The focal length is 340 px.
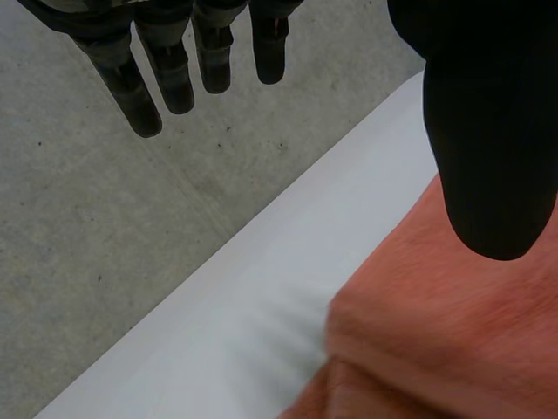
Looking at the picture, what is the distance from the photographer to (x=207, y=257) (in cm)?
64.2

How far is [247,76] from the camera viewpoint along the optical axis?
2.240ft

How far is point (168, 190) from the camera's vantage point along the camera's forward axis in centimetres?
61.1

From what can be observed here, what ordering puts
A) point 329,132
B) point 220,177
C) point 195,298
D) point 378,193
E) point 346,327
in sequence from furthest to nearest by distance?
point 329,132
point 220,177
point 195,298
point 378,193
point 346,327

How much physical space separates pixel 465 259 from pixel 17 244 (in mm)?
587

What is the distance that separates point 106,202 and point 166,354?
0.286 metres

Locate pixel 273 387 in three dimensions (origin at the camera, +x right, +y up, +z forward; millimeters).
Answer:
(-5, -130, 254)

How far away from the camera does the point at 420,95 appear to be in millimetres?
675

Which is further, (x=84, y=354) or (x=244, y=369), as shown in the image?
(x=84, y=354)

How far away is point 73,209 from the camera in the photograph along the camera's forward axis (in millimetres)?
541

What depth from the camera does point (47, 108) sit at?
52.6cm

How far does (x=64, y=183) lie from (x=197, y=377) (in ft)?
1.287

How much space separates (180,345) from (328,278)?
203mm

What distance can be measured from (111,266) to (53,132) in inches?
9.06

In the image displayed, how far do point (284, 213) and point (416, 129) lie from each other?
24.6 cm

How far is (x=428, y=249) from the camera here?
0.277m

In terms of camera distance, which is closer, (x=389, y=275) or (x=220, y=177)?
(x=389, y=275)

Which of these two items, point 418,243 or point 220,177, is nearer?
point 418,243

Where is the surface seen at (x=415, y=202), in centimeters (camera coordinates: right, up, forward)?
(13.8, 1.1, 34.9)

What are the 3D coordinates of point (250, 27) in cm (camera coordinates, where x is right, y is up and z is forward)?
(-5.9, 37.3, 68.6)

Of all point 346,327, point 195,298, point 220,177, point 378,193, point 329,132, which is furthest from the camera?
point 329,132

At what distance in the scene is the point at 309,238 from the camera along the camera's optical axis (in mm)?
432

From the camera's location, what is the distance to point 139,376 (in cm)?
40.3
